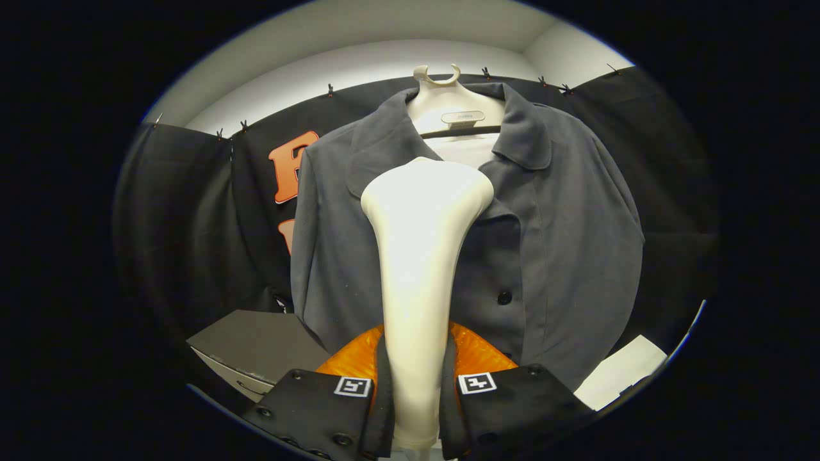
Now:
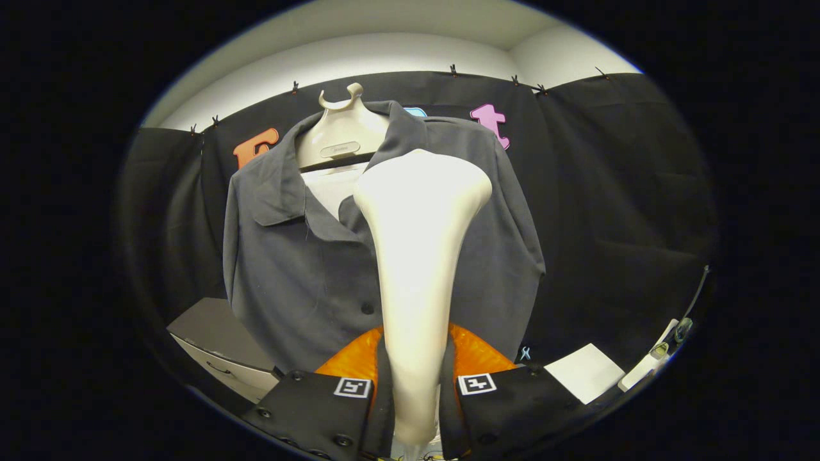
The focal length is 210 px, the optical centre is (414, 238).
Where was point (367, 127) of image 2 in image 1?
[481, 100]
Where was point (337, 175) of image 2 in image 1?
[461, 143]
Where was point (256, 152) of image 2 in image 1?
[295, 155]
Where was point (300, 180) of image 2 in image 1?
[422, 145]
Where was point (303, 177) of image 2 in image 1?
[425, 142]
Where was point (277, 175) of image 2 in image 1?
[390, 139]
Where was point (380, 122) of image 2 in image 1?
[489, 100]
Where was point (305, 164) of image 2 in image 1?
[420, 131]
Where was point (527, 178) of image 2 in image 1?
hidden
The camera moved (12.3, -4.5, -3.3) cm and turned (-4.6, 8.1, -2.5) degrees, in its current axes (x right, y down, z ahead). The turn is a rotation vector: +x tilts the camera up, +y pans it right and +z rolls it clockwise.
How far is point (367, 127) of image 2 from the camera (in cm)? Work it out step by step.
Match in image 1: (481, 100)
Lens distortion: too large to triangulate
Depth ≈ 23.1 cm
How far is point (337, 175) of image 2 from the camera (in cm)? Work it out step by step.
Match in image 1: (461, 143)
Lens distortion: too large to triangulate
Depth ≈ 23.2 cm
